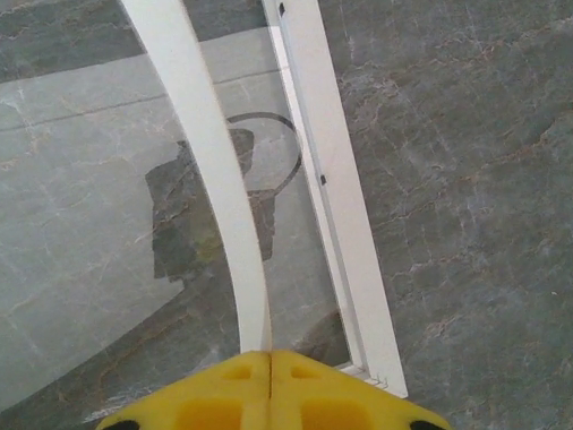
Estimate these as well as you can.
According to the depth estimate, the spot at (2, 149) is 8.2 inches from the camera.
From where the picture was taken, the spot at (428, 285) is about 10.4 inches away.
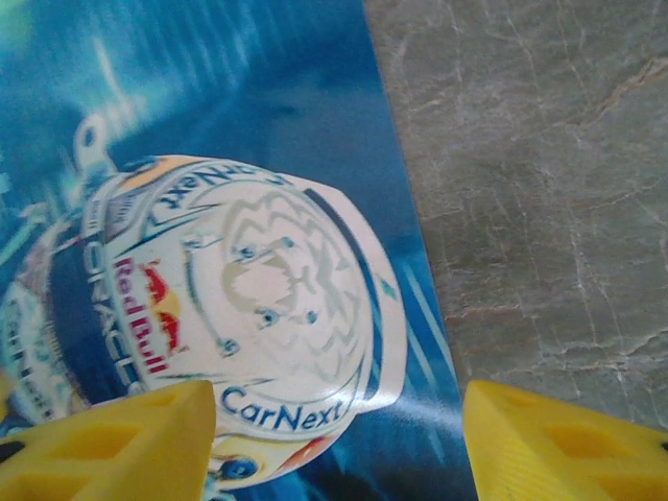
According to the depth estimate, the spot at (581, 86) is 4.4 inches from the camera.
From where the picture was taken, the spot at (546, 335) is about 4.9 inches away.
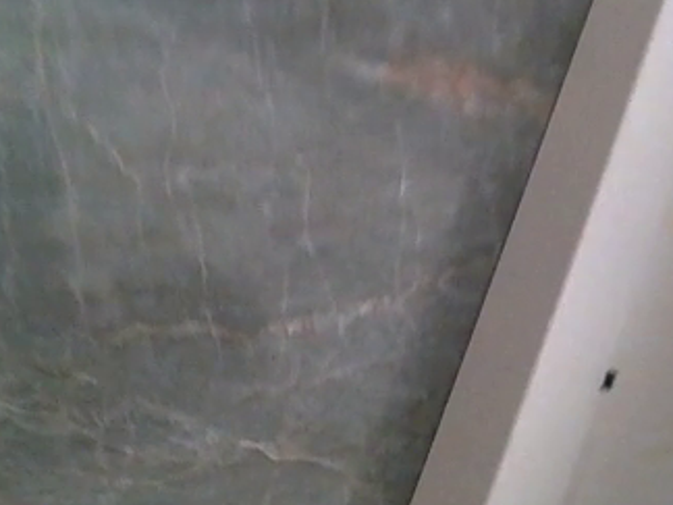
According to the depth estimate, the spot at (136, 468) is 6.0 inches from the camera.
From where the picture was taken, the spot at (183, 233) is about 6.0 inches away.
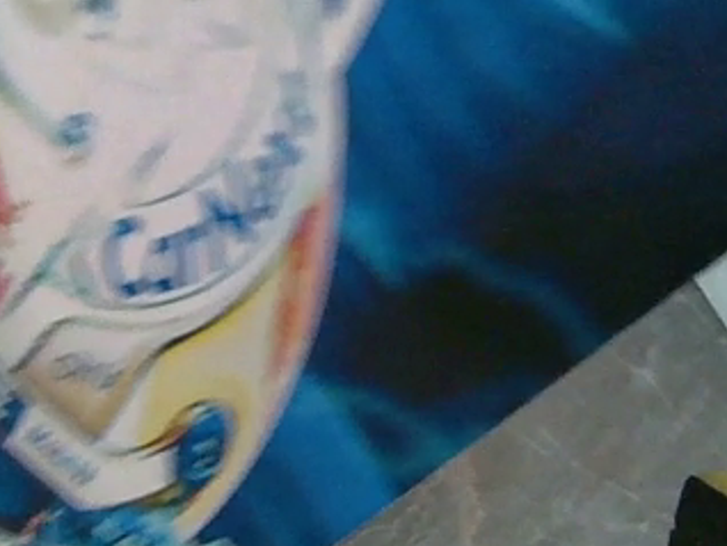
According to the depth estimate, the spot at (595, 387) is 8.9 inches from the camera.
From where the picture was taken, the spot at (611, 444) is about 8.9 inches away.
